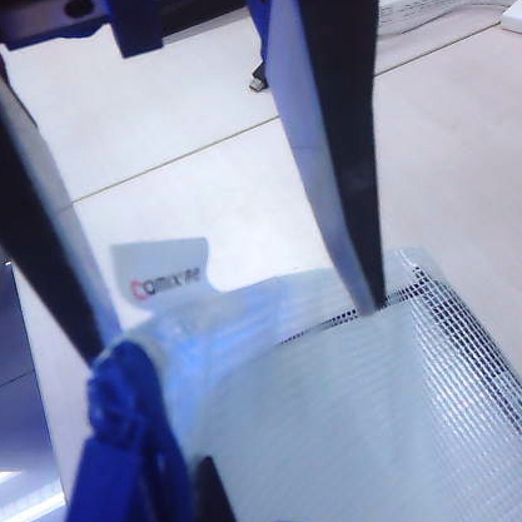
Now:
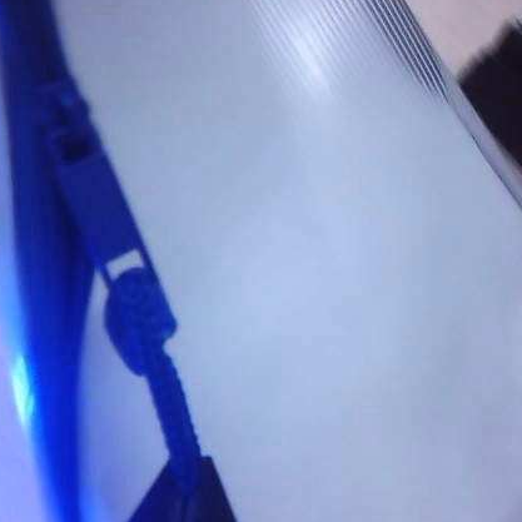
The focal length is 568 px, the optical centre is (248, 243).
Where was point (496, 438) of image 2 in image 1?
out of view
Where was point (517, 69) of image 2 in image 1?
out of view
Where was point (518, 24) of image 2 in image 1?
out of view
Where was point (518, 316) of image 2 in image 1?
out of view
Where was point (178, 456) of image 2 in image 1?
on the gripper
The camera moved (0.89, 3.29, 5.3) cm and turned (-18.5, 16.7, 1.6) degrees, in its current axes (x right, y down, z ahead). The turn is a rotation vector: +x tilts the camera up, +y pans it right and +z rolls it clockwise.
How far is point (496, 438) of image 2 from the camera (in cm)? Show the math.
In image 1: out of view, so can't triangulate
Depth ≈ 24.6 cm
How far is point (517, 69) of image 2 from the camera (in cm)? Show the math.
In image 1: out of view, so can't triangulate
Depth ≈ 28.2 cm
